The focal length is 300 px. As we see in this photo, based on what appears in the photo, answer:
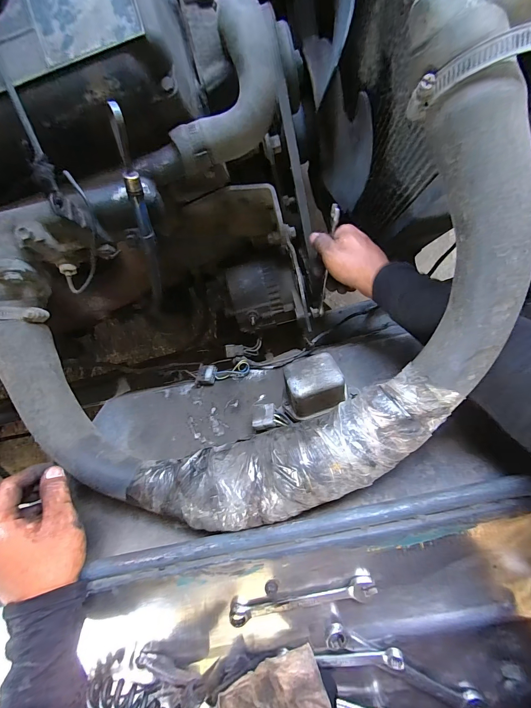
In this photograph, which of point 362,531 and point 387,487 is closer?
point 362,531

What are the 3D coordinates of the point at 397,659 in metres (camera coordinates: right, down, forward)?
(0.125, 0.288, 0.258)

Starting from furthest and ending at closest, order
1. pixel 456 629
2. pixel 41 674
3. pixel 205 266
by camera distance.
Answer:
pixel 205 266 → pixel 456 629 → pixel 41 674

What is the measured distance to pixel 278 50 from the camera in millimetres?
362

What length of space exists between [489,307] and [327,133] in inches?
15.75

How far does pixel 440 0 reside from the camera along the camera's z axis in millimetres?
188

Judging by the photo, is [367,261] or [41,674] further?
[367,261]

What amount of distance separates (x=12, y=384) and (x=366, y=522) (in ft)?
1.274

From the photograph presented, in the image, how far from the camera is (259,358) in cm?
55.8

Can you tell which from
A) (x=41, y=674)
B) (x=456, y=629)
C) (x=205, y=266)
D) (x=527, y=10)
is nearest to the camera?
(x=527, y=10)

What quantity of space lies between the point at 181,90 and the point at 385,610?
542 millimetres

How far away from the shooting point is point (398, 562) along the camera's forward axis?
0.894 feet

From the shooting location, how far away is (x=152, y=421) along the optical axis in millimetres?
437

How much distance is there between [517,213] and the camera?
0.187 m

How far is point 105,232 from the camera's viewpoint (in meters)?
0.327

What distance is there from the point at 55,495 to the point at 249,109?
41.2cm

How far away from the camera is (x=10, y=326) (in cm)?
31.6

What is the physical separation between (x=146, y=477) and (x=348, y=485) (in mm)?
209

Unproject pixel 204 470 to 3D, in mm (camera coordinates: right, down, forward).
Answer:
(-61, 120, 296)

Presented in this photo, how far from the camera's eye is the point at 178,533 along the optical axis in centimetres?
32.4

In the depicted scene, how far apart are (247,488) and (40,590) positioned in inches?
7.73

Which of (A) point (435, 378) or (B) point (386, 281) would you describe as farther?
(B) point (386, 281)

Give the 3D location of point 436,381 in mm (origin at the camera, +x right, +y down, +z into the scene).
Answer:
(143, 24, 243)
